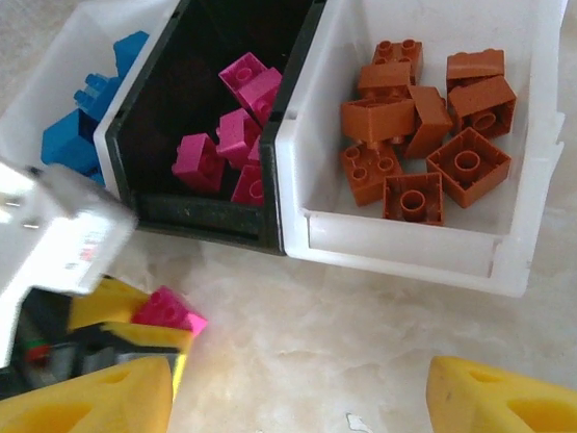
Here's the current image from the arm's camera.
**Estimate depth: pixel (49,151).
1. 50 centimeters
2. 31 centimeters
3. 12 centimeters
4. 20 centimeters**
2. 31 centimeters

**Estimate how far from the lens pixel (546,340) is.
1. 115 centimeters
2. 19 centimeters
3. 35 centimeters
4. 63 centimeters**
2. 19 centimeters

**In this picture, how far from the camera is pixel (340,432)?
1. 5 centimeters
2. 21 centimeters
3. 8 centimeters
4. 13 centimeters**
2. 21 centimeters

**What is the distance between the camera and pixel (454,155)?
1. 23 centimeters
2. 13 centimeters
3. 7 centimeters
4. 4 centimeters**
1. 23 centimeters

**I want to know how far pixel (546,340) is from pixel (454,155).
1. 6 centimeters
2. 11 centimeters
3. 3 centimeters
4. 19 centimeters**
2. 11 centimeters

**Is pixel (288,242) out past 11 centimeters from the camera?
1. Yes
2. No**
1. Yes

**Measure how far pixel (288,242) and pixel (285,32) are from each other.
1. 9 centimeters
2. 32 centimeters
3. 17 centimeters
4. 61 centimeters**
3. 17 centimeters

